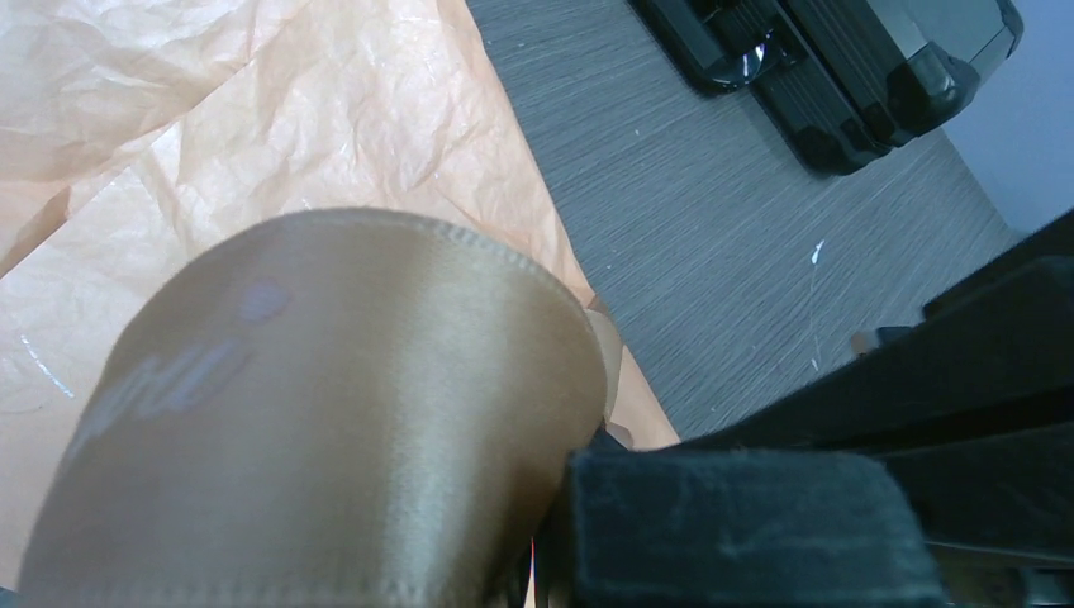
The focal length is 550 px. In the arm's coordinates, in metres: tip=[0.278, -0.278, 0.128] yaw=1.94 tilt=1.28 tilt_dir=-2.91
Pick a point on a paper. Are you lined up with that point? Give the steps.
Paper: pixel (203, 117)
Going straight down, the gripper lands at: (427, 432)
Gap right in the image ≈ -0.095 m
Gap up in the image ≈ 0.078 m
Image right, in the arm's axes = (cos(yaw), sin(yaw)) = (cos(1.94), sin(1.94)) = (-0.361, 0.933)
Image up, in the arm's axes = (-sin(yaw), cos(yaw)) = (-0.933, -0.361)
Move = gap right × image right + gap up × image up = -0.095 × (-0.361, 0.933) + 0.078 × (-0.933, -0.361) = (-0.038, -0.117) m
Goal = tip + move = (0.278, -0.278) + (-0.038, -0.117) = (0.240, -0.395) m
Length of the move = √((-0.038)² + (-0.117)²) = 0.123 m
Lined up (within 0.02 m)? 0.123 ≥ 0.02, so no
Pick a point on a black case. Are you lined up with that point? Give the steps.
Black case: pixel (859, 69)
Going straight down, the gripper lands at: (427, 432)
Gap right in the image ≈ 0.254 m
Gap up in the image ≈ 0.242 m
Image right, in the arm's axes = (cos(yaw), sin(yaw)) = (cos(1.94), sin(1.94)) = (-0.361, 0.933)
Image up, in the arm's axes = (-sin(yaw), cos(yaw)) = (-0.933, -0.361)
Move = gap right × image right + gap up × image up = 0.254 × (-0.361, 0.933) + 0.242 × (-0.933, -0.361) = (-0.317, 0.150) m
Goal = tip + move = (0.278, -0.278) + (-0.317, 0.150) = (-0.039, -0.128) m
Length of the move = √((-0.317)² + 0.150²) = 0.351 m
Lined up (within 0.02 m)? 0.351 ≥ 0.02, so no
